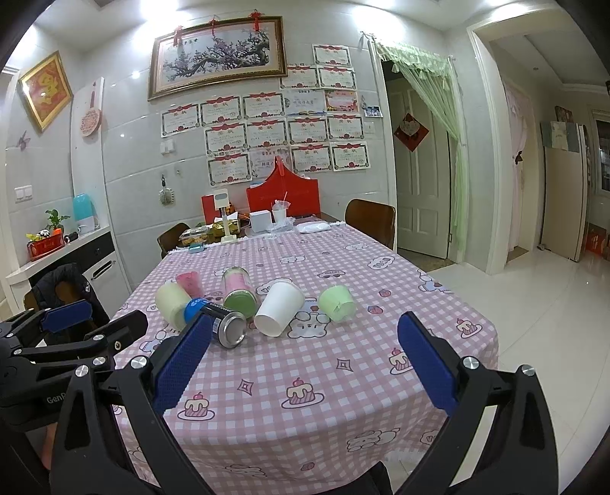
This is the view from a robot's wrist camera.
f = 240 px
Prompt: Please tell me the depth of the white paper cup at <279, 308> as seen from the camera.
Response: Roughly 39 centimetres.

Prompt: Depth of the surface at <119, 350> from the viewer?
Response: Roughly 9 centimetres.

Prompt: Estimate depth: the green cup at <337, 304>.
Response: Roughly 39 centimetres.

Prompt: I want to know how far the surface at <264, 61> is from the camera.
Response: Roughly 121 centimetres.

Prompt: Estimate the distance from the camera to the surface at <297, 346>.
Response: Roughly 36 centimetres.

Prompt: Estimate the camera's range to the blue can at <217, 320>.
Response: Roughly 35 centimetres.

Prompt: In the actual world, the blue can at <217, 320> is how far from the white paper cup at <279, 308>?
Response: Roughly 11 centimetres.

Prompt: Distance of the surface at <159, 196> from the lens?
Response: Roughly 134 centimetres.

